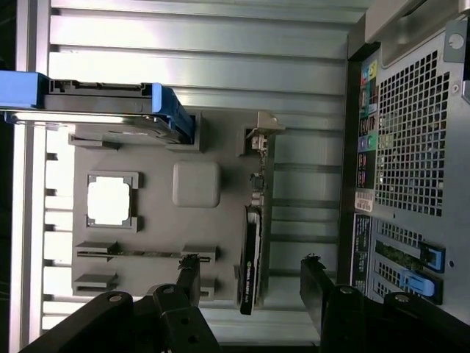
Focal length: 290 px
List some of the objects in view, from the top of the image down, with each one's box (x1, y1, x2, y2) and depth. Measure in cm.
1. gray fixture board: [72, 110, 259, 300], 31.8 cm
2. hard drive: [5, 110, 181, 144], 19.0 cm

